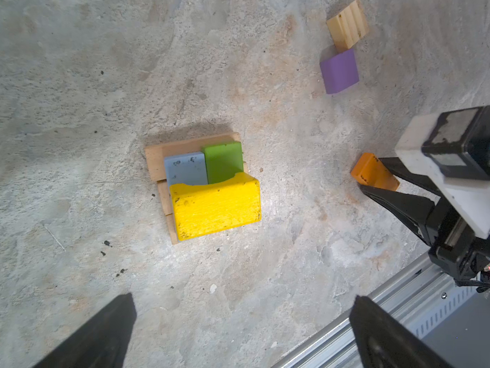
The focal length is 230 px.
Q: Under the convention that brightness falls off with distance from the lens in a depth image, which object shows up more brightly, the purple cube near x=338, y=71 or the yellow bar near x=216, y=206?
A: the yellow bar
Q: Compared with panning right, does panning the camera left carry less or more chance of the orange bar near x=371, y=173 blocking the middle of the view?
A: less
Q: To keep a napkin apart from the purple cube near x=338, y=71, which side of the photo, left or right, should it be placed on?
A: left
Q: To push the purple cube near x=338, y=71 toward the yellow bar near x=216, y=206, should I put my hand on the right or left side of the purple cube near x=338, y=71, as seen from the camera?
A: right
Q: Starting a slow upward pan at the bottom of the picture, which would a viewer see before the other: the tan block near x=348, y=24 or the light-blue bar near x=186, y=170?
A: the light-blue bar
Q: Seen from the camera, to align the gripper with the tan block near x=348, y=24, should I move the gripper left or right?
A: right
